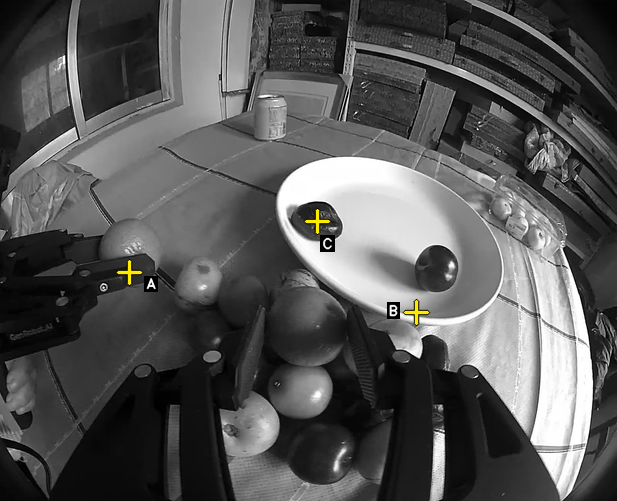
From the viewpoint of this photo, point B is 0.172 m away.
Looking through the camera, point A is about 0.112 m away.
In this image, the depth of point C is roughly 0.213 m.
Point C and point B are 0.117 m apart.
